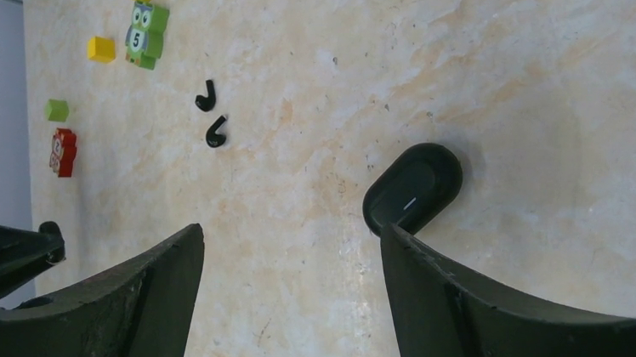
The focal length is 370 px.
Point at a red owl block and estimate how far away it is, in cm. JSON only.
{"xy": [62, 156], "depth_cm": 56.4}
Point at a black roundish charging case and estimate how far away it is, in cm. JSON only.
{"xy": [415, 188], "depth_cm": 20.7}
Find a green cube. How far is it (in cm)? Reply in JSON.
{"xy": [57, 108], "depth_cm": 58.3}
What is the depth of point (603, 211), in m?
0.173
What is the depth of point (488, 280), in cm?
8.8
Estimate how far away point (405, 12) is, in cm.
23.5
